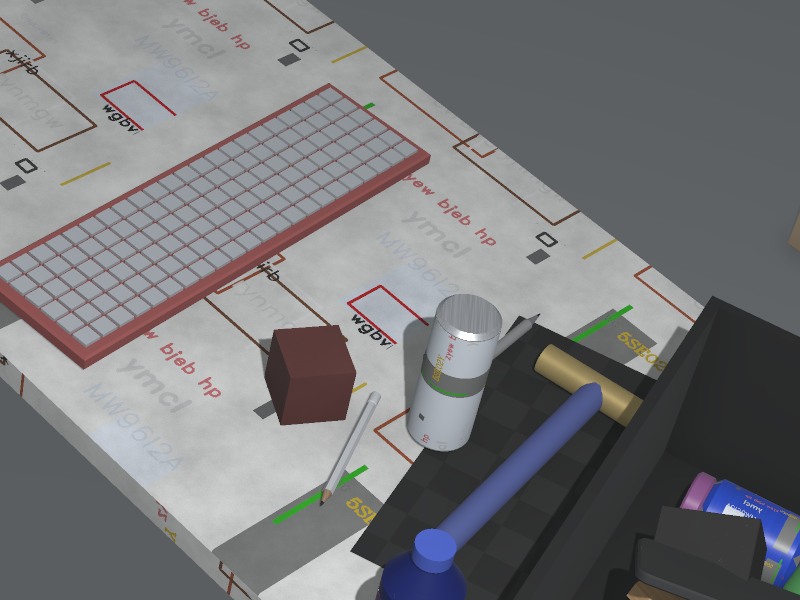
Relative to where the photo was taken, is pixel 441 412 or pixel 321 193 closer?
pixel 441 412

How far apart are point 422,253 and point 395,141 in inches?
5.30

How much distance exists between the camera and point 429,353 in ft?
6.076

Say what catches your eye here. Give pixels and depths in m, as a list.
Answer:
- pencil (350, 446): 1.882 m
- hammer (544, 439): 1.903 m

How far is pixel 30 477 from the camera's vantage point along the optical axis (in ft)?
9.563

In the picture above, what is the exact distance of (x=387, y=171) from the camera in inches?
84.02

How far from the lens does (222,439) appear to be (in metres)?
1.874

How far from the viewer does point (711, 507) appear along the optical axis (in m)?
1.833

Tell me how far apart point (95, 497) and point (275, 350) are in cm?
107.1

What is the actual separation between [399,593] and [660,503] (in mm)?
329

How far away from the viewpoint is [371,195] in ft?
6.953

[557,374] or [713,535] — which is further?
[557,374]

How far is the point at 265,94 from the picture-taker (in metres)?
2.206

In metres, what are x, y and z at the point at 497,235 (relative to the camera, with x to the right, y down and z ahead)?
(0.088, -0.058, 2.119)

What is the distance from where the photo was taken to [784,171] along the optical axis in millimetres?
3655

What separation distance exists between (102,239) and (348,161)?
0.845 feet

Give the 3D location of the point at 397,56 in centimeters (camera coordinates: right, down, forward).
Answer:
(-0.4, -38.3, 368.8)
